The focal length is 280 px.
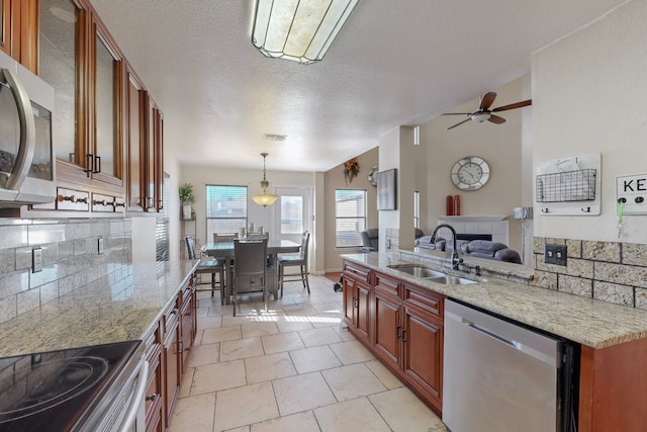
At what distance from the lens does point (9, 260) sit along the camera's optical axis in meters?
1.23

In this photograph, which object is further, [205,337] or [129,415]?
[205,337]

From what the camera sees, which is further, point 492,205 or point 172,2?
point 492,205

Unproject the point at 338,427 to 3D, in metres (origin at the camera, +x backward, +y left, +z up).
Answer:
(-1.79, -0.09, -1.35)

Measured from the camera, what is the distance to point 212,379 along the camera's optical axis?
2.29 metres

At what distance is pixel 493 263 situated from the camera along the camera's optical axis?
7.20 feet

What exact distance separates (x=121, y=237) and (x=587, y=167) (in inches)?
135

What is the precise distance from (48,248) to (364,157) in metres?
6.23

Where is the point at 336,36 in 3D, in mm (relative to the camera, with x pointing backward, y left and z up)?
(-1531, -69, 982)

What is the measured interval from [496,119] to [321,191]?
373 cm

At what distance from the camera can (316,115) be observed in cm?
279

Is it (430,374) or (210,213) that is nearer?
(430,374)

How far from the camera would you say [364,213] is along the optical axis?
7.07 metres

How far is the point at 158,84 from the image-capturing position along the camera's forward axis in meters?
2.14

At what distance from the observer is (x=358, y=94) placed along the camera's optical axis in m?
2.31

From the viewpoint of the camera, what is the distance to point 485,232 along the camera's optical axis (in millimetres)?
6949

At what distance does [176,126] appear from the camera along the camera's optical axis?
10.3ft

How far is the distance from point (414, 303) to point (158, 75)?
2473mm

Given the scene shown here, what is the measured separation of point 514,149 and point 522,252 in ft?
8.73

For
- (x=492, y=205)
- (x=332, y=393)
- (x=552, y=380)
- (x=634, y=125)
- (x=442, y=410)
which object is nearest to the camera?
(x=552, y=380)

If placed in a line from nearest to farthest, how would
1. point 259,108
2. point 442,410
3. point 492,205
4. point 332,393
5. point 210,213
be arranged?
point 442,410
point 332,393
point 259,108
point 210,213
point 492,205

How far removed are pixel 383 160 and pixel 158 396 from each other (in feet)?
9.99

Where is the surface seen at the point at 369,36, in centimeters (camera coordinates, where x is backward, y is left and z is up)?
(-158, -26, 101)
